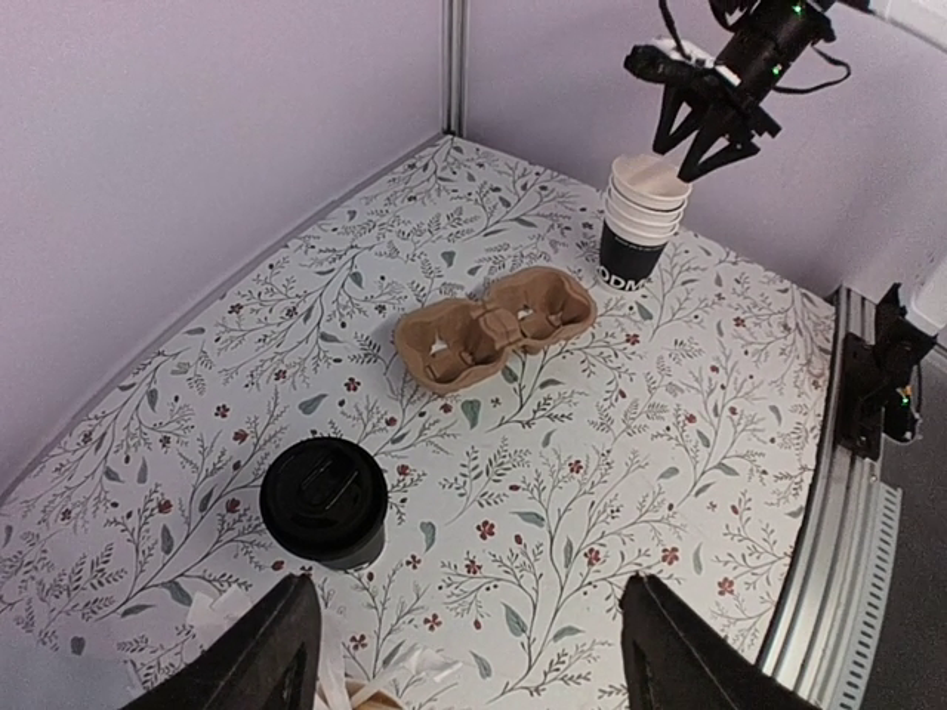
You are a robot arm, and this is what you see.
(1) Is the fingertip distance to the lid at <323, 491> shorter than 100 millimetres?
Solution: No.
(2) What is the remaining forward travel for the fingers to reach the brown cardboard two-cup carrier at <459, 340>, in mm? A rough figure will do. Just the number.
Solution: 425
(3) The brown cardboard two-cup carrier at <459, 340> sideways from the fingers: how far, in mm? A rough figure will do. Just the number. Positive means left.
Solution: 13
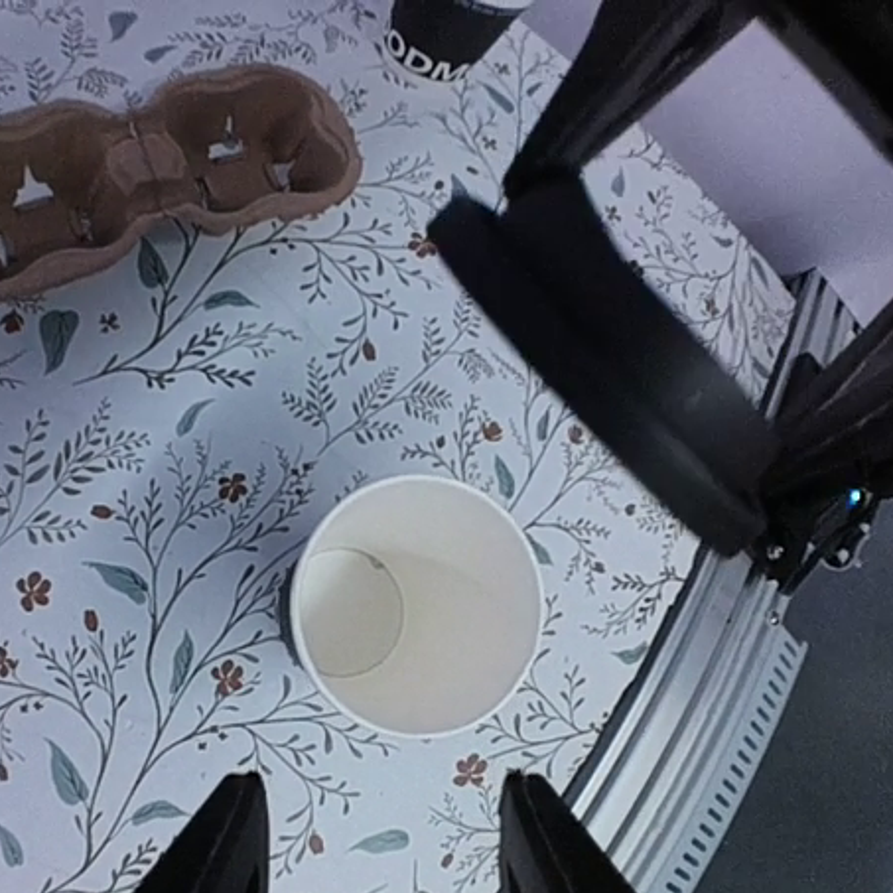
(4) Is the fingertip distance to the brown holder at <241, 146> shorter than 500 millimetres?
Solution: Yes.
(5) What is the remaining forward travel for the fingers to reach the cup at <412, 596>, in mm? A rough figure will do. Just the number.
Solution: 194
(6) The cup at <412, 596> sideways from the fingers: how far, in mm? A rough figure will do. Just the number. Use signs: + is left.
Solution: -13
